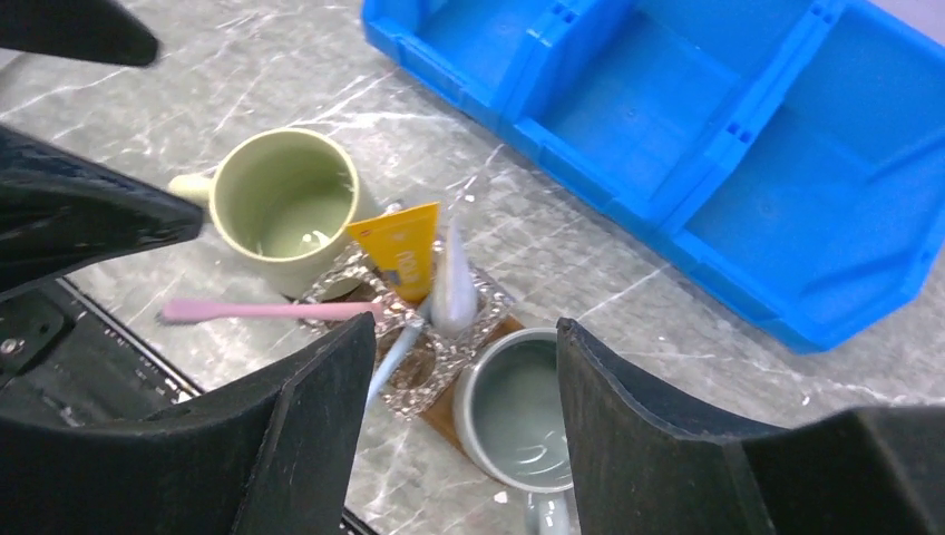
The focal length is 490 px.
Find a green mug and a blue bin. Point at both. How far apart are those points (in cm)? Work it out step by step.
Green mug: at (283, 195), depth ≈ 36.6 cm
Blue bin: at (733, 119), depth ≈ 33.5 cm
Gap in the image plane ≈ 33.0 cm
Depth gap = 36.6 - 33.5 = 3.1 cm
Distance = sqrt(gap in the image plane^2 + depth gap^2) = sqrt(33.0^2 + 3.1^2) = 33.1 cm
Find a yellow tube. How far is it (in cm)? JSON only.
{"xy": [395, 236], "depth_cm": 24.8}
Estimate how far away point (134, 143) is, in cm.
42.4
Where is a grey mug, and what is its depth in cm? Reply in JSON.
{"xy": [506, 401], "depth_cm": 34.9}
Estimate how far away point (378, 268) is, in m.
0.301
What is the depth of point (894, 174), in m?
0.420
